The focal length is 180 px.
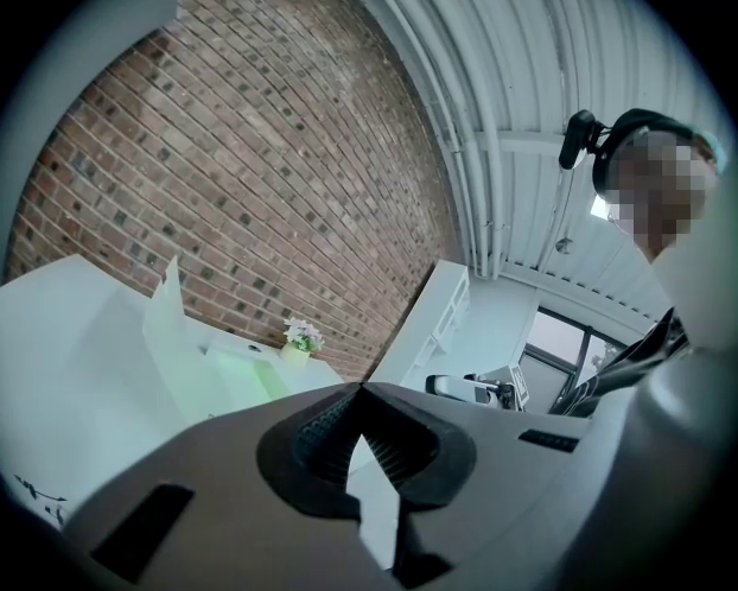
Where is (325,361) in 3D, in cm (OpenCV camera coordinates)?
(-26.8, 41.2, 105.7)

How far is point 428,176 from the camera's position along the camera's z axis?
1.169 metres

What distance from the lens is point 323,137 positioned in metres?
0.587

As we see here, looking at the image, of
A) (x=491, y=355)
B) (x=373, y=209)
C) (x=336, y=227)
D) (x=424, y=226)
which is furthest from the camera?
(x=491, y=355)

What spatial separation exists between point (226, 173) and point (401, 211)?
967 millimetres

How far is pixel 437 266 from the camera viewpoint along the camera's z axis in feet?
5.092

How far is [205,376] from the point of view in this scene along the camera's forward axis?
1.067 ft

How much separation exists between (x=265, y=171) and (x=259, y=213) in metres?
0.155

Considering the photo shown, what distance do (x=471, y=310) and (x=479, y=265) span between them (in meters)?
0.638

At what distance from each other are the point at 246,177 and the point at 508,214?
2413 millimetres

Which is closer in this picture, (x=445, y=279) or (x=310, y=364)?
(x=310, y=364)

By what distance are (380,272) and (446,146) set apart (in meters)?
1.211

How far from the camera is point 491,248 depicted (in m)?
2.006

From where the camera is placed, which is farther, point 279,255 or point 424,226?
point 424,226

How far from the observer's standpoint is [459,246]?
2047 millimetres

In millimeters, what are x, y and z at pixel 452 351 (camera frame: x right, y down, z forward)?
(1099, 742, 2175)

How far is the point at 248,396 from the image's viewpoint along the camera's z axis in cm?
37.8

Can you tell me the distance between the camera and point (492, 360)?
6.379 feet

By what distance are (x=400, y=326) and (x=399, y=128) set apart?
1.500 metres

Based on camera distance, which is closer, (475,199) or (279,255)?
(279,255)

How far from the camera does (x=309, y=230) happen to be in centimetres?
71.5

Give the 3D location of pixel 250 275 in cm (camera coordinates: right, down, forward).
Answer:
(-45.2, -7.5, 60.5)

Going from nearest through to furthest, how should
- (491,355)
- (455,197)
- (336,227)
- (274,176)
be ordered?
(274,176), (336,227), (455,197), (491,355)
